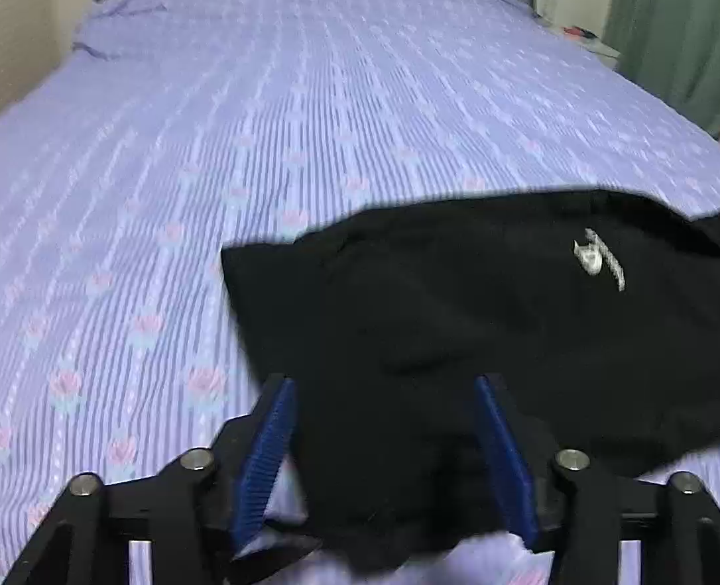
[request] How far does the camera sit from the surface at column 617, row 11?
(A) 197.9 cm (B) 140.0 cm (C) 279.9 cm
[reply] B
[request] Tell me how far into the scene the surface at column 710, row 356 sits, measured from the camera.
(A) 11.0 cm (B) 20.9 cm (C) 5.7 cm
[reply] B
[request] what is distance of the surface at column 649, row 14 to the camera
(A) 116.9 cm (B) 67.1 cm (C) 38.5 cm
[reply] A
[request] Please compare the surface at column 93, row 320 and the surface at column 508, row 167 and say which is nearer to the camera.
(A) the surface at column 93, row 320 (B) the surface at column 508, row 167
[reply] A
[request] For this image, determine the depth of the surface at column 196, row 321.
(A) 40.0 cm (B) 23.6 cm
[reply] B
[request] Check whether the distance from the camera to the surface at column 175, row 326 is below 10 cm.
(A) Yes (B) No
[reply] B
